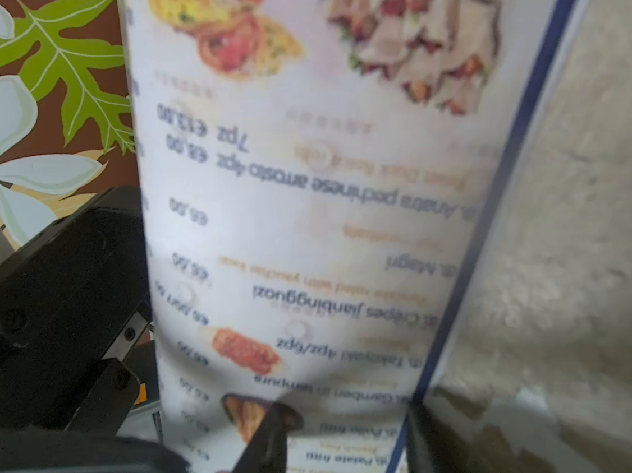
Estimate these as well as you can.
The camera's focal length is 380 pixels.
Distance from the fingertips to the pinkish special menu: 8.7 centimetres.
